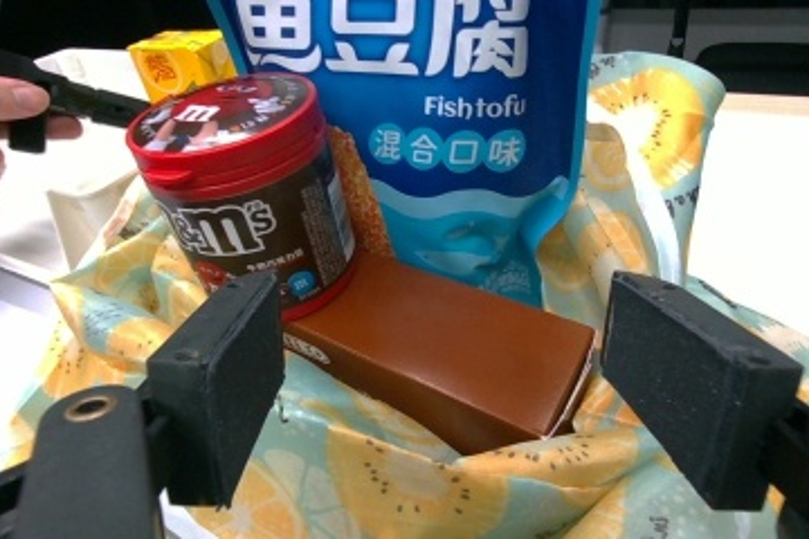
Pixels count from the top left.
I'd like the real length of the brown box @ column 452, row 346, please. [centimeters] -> 9.5 centimeters.
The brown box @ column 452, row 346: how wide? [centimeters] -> 5.2 centimeters.
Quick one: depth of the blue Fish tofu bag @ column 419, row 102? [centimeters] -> 17.6 centimeters.
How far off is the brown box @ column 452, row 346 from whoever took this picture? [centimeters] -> 16.9 centimeters.
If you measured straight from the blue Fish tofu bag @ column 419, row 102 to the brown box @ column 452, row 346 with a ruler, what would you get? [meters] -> 0.088 meters.
